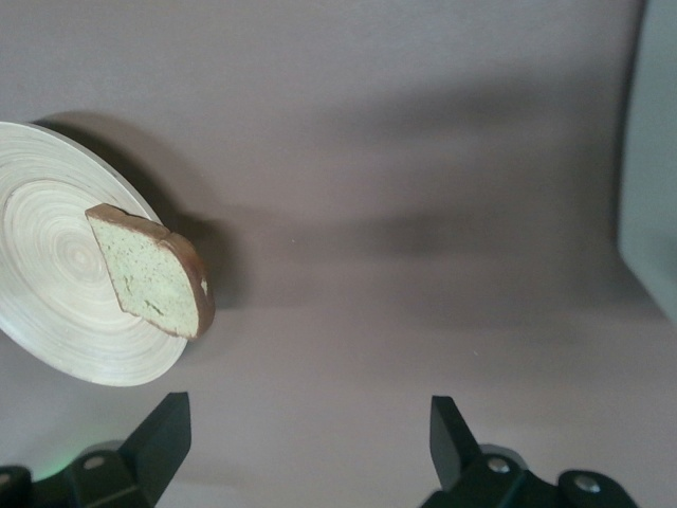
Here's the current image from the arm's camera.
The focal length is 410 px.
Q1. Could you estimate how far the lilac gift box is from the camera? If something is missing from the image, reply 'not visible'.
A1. not visible

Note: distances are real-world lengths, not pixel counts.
Q2. Point (318, 80) is how far from point (252, 131)?
A2. Going straight from point (252, 131) to point (318, 80) covers 72 mm.

Q3. Need the farther of point (336, 53) and point (505, 336) from the camera.
A3. Of the pair point (336, 53) and point (505, 336), the one farther out is point (505, 336).

